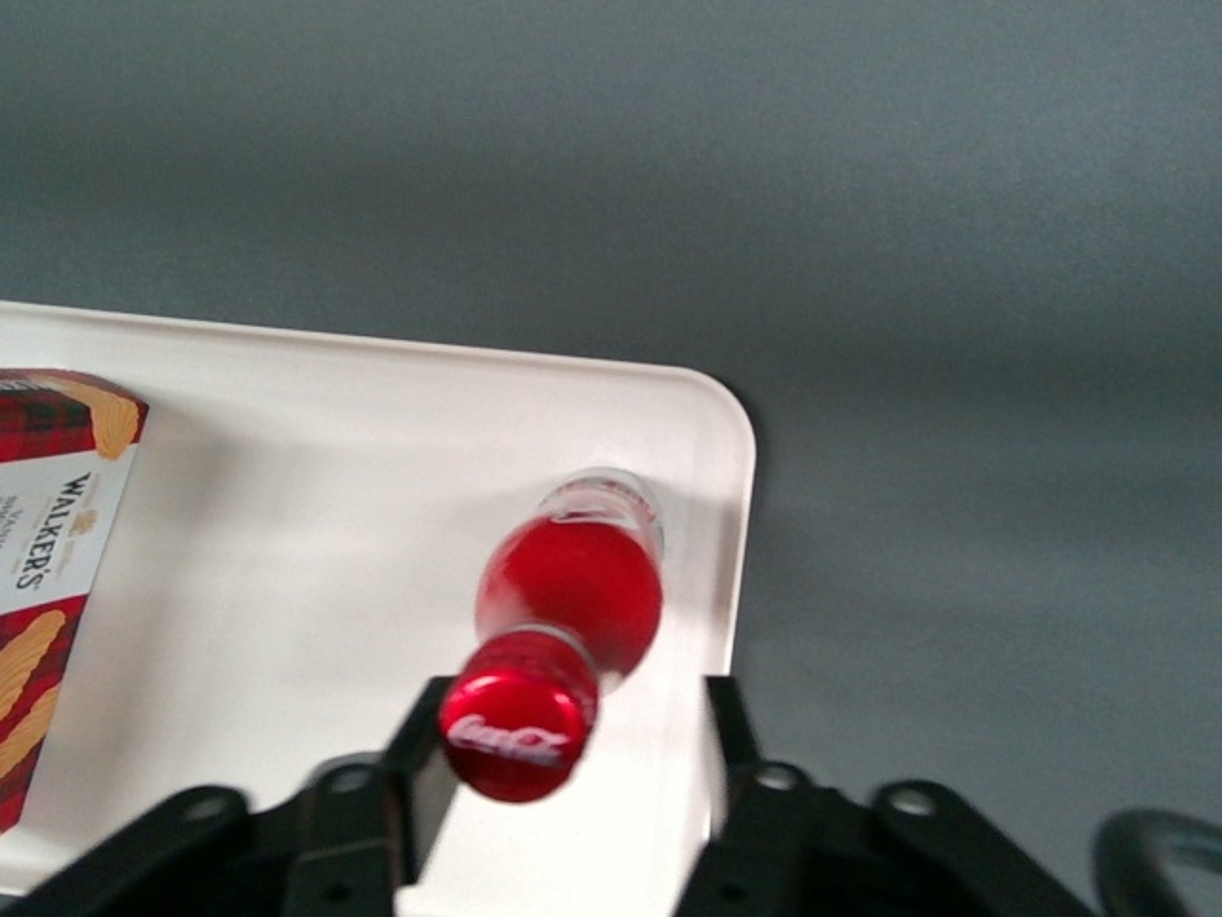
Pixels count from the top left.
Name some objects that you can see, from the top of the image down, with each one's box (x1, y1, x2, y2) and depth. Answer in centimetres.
white tray: [0, 302, 754, 917], 32.1 cm
red Walkers cookie box: [0, 369, 147, 831], 27.6 cm
red Coca-Cola bottle: [439, 468, 663, 802], 16.7 cm

